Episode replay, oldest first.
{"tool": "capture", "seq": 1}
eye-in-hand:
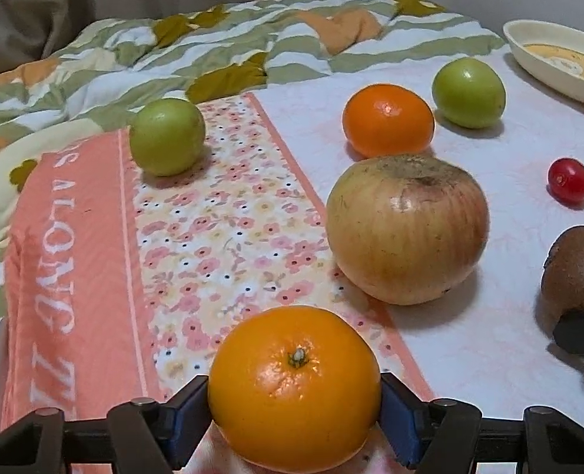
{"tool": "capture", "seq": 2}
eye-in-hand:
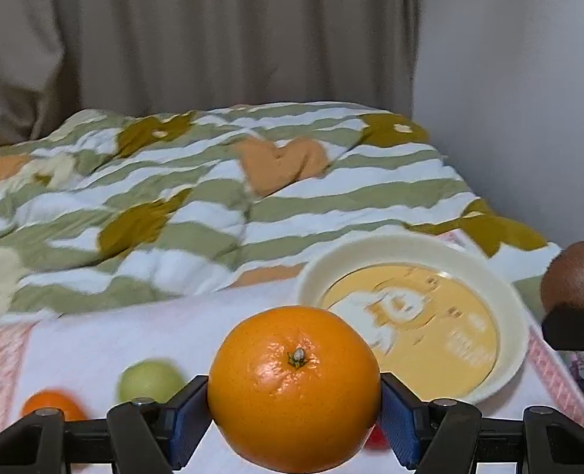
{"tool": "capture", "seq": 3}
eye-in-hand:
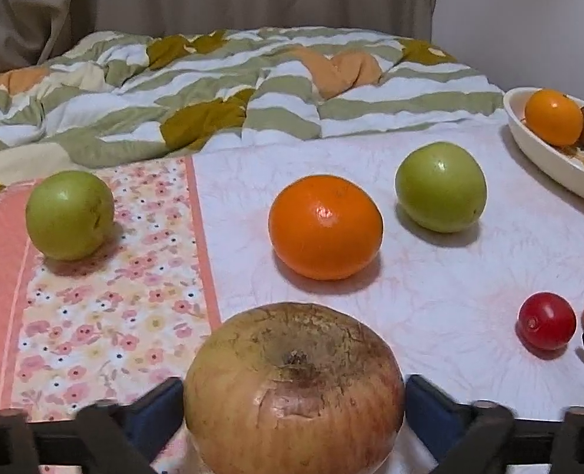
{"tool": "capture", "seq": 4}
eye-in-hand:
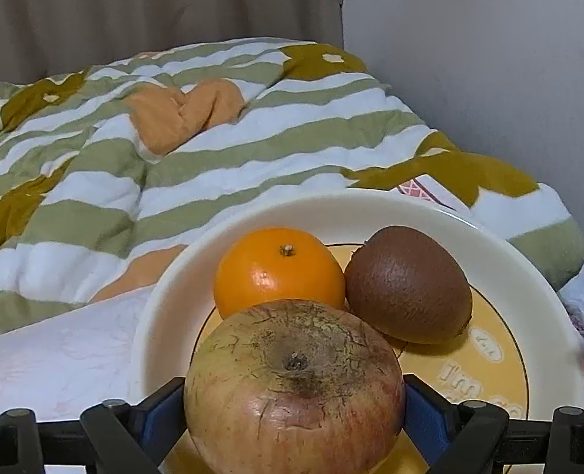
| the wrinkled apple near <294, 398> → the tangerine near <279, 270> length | 7.7cm. |
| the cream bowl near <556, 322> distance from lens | 18.4cm. |
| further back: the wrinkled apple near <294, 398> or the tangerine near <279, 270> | The tangerine. |
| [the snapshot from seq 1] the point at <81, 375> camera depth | 18.4cm. |
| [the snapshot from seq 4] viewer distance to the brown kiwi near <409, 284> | 19.2cm. |
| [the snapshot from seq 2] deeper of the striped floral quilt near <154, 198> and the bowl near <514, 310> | The striped floral quilt. |
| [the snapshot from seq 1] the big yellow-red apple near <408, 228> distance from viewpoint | 16.2cm. |
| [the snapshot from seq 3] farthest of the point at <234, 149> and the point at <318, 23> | The point at <318, 23>. |
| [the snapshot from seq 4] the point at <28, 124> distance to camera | 80.0cm. |
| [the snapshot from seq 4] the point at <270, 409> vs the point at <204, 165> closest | The point at <270, 409>. |
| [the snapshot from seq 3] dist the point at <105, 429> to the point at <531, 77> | 122.9cm. |
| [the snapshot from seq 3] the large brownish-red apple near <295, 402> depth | 11.0cm. |
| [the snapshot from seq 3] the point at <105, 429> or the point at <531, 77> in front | The point at <105, 429>. |
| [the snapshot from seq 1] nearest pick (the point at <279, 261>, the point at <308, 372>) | The point at <308, 372>. |
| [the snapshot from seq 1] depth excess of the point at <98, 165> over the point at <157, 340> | 10.4cm. |
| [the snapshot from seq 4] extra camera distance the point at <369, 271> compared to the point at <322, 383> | 8.2cm. |
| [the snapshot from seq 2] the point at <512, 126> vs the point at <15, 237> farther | The point at <512, 126>. |
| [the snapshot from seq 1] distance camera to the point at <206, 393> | 13.1cm. |
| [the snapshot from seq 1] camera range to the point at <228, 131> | 32.7cm. |
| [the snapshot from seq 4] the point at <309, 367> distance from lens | 12.0cm. |
